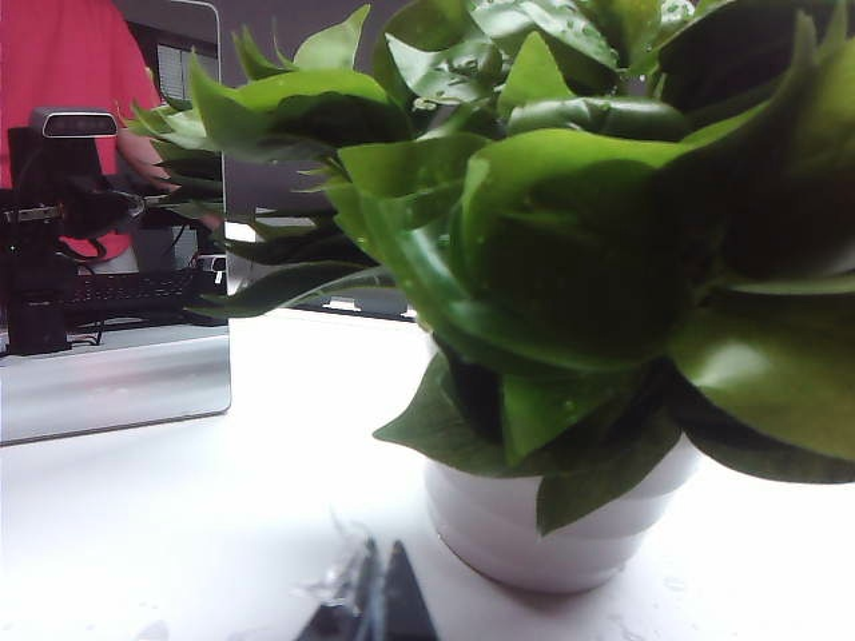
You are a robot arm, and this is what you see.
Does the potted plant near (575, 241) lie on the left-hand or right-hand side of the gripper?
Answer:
right
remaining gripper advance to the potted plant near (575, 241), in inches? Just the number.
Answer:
2.4
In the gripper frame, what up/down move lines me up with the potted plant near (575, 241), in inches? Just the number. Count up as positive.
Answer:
1.2
